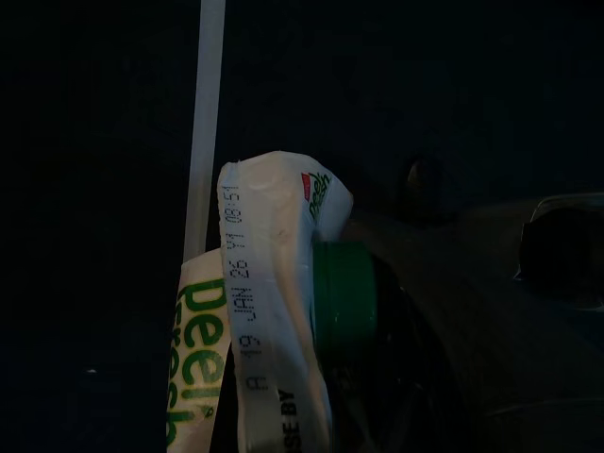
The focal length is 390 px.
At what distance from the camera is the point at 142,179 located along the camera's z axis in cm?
52.9

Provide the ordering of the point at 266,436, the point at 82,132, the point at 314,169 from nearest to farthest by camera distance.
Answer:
the point at 266,436 → the point at 314,169 → the point at 82,132

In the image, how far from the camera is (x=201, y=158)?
541 millimetres

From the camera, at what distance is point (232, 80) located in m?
0.54

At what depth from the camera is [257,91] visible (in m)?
0.55

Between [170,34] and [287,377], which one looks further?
[170,34]

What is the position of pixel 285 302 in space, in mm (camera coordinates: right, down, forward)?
(-4, 14, 68)

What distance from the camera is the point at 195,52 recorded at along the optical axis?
0.52 metres

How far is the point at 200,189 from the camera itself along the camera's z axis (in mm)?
545

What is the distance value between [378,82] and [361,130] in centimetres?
7.9

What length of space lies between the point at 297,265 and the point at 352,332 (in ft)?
0.07

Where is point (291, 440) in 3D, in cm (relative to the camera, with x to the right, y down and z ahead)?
(-0.2, 3.4, 6.1)

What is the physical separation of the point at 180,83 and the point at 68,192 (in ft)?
0.70

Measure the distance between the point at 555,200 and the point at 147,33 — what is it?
0.52 metres

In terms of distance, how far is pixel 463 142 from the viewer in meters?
0.65

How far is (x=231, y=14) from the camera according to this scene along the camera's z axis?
52.7 cm

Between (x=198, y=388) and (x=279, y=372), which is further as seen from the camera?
(x=198, y=388)

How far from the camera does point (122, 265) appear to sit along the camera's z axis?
0.54 metres

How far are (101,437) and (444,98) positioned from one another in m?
0.75

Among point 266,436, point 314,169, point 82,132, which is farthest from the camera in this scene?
point 82,132

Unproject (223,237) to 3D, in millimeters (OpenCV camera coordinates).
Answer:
(-16, 2, 76)

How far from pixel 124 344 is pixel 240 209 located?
0.57 m

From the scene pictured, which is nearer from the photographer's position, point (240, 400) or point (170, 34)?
point (240, 400)
